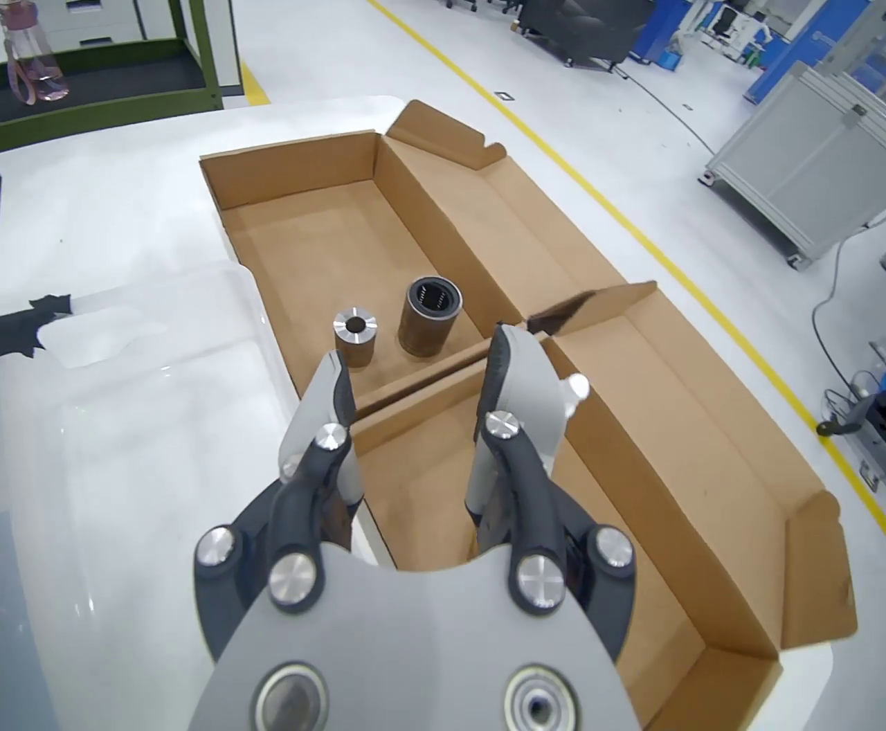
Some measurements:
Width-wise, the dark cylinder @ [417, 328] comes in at 4.8 centimetres.
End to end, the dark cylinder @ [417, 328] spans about 8.3 centimetres.
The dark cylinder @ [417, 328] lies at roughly 31.1 centimetres from the camera.
